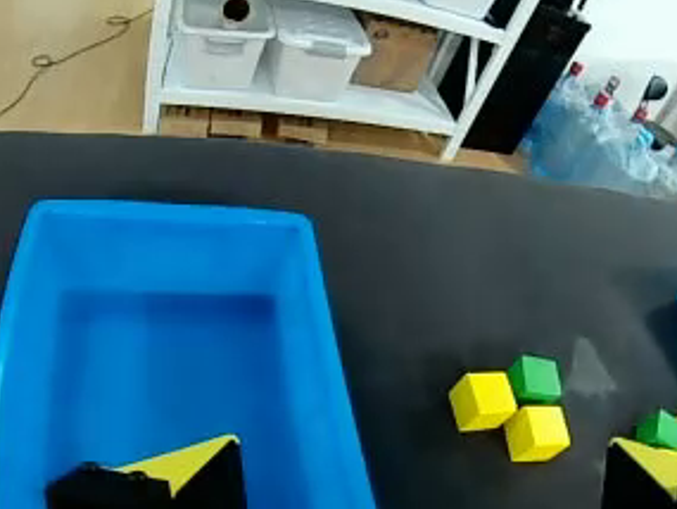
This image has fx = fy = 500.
As far as I can tell, the spot at (269, 215) is 30 centimetres from the camera.
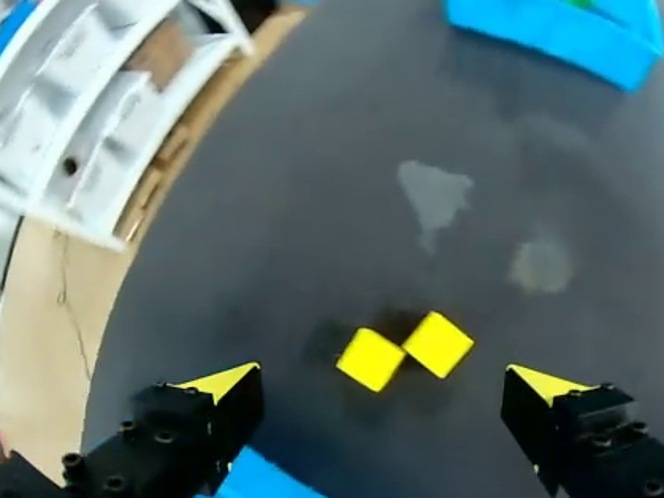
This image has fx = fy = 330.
As far as I can tell, the spot at (124, 216) is 130 centimetres from the camera.
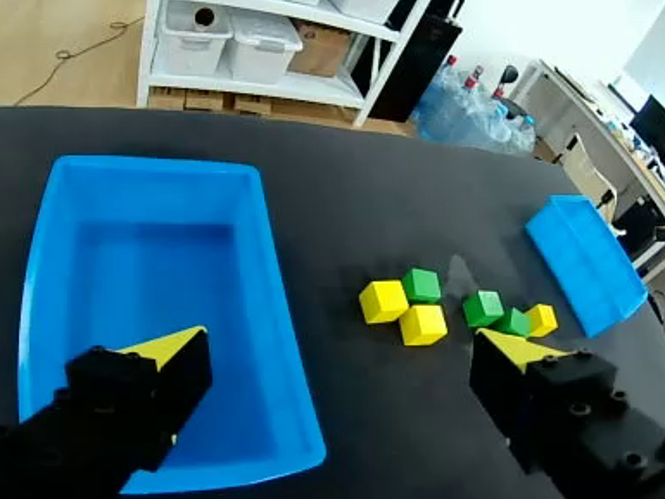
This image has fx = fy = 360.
As far as I can tell, the spot at (494, 25) is 195 centimetres from the camera.
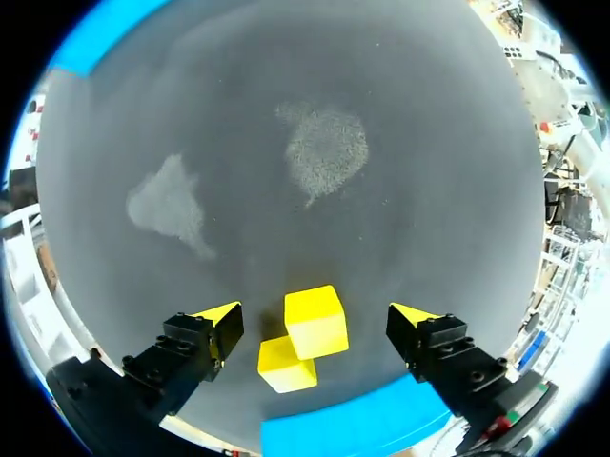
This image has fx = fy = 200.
As far as I can tell, the spot at (216, 73) is 8 centimetres from the camera.
